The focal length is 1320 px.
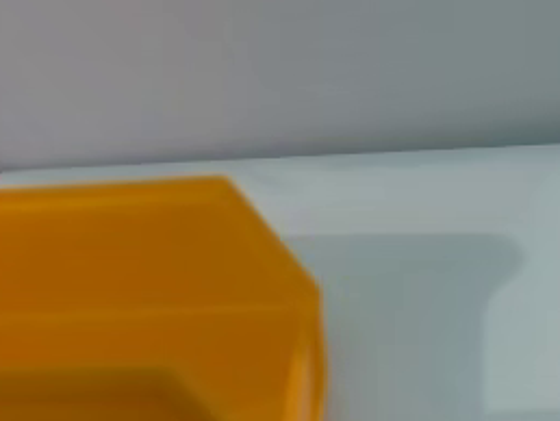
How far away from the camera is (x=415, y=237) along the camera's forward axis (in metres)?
0.73

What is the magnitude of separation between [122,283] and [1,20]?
312 mm

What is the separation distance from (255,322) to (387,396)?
0.08 meters

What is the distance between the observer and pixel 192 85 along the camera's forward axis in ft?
2.75

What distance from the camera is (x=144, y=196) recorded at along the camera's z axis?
0.56 metres

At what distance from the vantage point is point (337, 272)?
712 mm

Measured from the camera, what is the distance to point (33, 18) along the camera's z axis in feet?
2.71

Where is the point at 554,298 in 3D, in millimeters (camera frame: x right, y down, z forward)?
(138, 44, 665)

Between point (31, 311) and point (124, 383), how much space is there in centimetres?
15.9

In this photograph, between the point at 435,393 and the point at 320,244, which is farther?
the point at 320,244

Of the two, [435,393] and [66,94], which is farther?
[66,94]

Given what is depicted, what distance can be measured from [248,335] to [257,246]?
4.0 centimetres

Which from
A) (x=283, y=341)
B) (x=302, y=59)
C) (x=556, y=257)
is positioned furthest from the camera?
(x=302, y=59)

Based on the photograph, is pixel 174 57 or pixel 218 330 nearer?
pixel 218 330

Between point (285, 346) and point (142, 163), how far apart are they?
337 mm

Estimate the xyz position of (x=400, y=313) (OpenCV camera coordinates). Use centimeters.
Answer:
(6.1, 5.2, 66.8)

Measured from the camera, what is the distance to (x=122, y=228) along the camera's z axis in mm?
566

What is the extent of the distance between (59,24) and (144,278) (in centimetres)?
30.0

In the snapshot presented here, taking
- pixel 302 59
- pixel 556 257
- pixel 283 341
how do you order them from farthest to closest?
pixel 302 59 > pixel 556 257 > pixel 283 341

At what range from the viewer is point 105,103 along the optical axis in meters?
0.85

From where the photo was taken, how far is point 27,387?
1.484 ft

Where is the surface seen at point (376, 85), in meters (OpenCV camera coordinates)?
(0.060, -0.078, 0.829)

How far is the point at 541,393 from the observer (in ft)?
1.96
